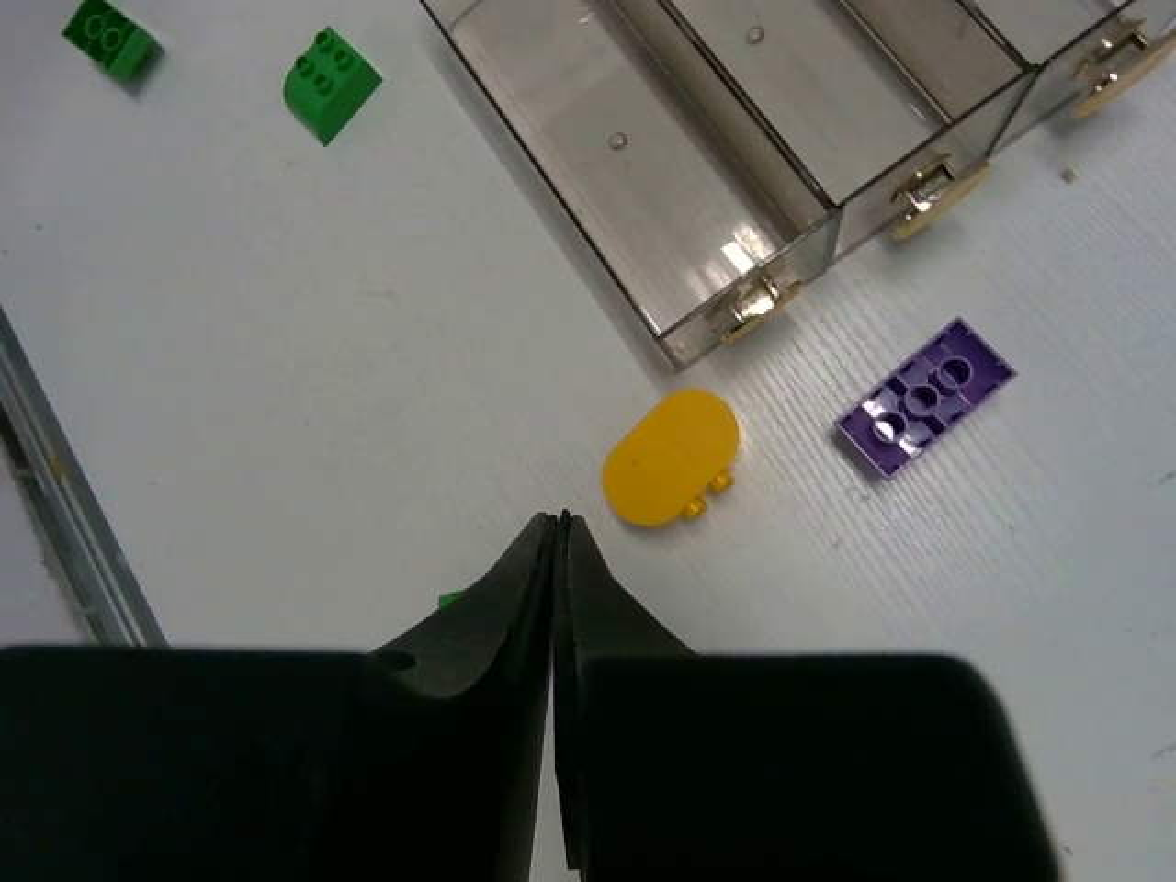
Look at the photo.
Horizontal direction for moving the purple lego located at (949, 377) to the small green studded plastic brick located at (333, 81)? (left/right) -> left
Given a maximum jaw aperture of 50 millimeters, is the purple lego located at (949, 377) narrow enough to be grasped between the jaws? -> yes
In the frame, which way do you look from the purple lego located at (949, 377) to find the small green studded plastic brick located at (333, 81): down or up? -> up
